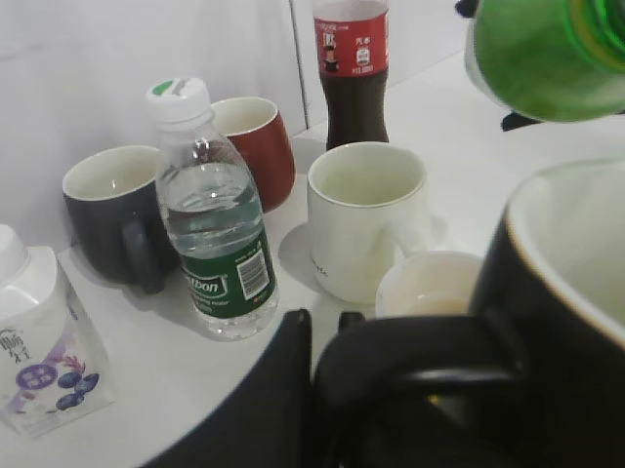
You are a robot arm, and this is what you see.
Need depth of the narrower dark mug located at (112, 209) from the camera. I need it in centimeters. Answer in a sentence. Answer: From the lens, the narrower dark mug located at (112, 209) is about 33.5 cm away.
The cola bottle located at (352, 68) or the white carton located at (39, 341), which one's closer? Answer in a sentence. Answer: The nearer to the camera, of the white carton located at (39, 341) and the cola bottle located at (352, 68), is the white carton.
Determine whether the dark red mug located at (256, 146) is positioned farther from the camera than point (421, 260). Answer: Yes
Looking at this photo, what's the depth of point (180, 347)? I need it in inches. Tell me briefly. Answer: The distance between the lens and point (180, 347) is 12.9 in.
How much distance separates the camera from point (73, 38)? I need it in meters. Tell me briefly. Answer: The camera is separated from point (73, 38) by 0.375 m.
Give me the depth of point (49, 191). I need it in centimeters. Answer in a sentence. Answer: The estimated depth of point (49, 191) from the camera is 41.0 cm.
